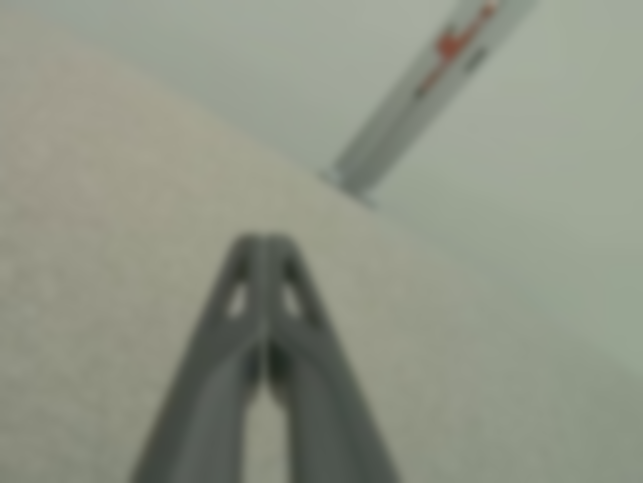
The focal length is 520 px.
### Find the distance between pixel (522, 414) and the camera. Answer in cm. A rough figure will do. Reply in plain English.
Maybe 36 centimetres.

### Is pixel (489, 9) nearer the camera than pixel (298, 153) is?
yes

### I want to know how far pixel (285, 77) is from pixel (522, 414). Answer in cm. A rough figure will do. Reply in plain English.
They're about 54 centimetres apart.

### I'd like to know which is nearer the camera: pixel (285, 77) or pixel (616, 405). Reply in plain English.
Pixel (616, 405) is closest.

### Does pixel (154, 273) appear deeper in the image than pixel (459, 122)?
no

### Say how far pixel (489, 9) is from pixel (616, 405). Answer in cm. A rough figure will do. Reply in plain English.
roughly 49 centimetres

